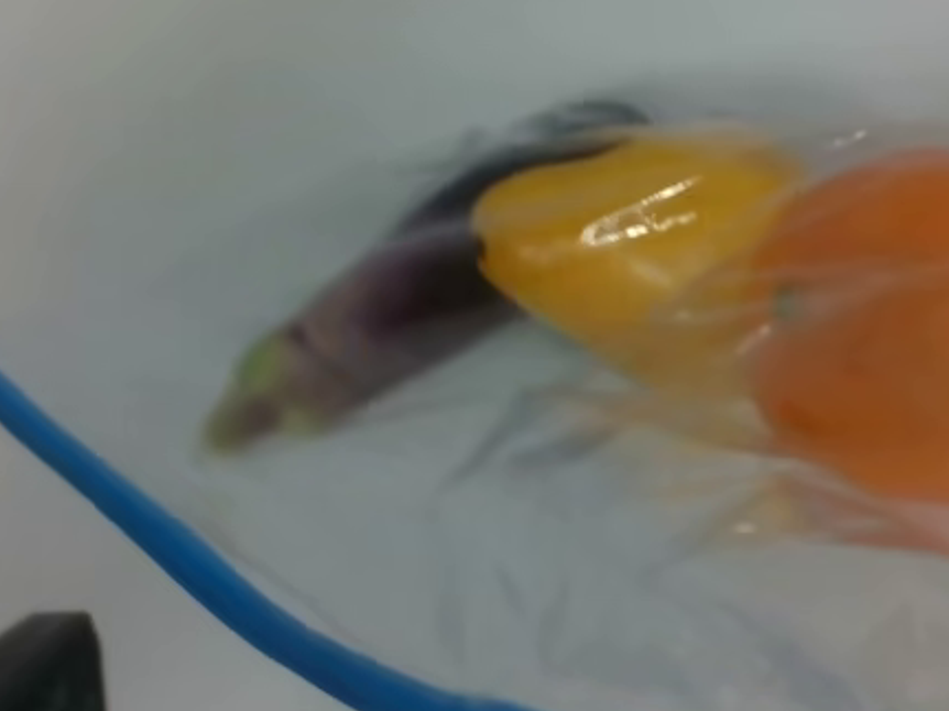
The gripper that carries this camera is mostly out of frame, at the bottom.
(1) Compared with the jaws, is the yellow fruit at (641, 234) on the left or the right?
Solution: For the yellow fruit at (641, 234), it's right.
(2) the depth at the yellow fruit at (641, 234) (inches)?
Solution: About 13.2 inches.
